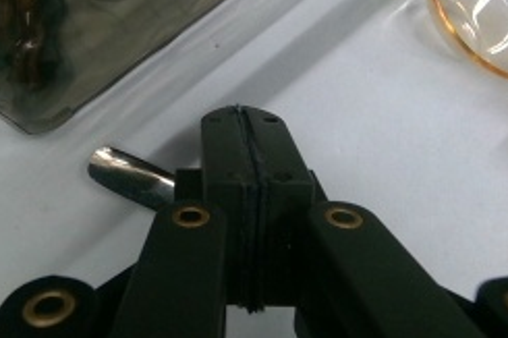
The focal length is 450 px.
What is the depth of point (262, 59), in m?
0.125
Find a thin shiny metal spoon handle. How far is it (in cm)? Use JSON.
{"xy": [131, 175], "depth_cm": 11.7}
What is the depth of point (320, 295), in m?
0.064
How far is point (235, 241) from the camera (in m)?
0.076
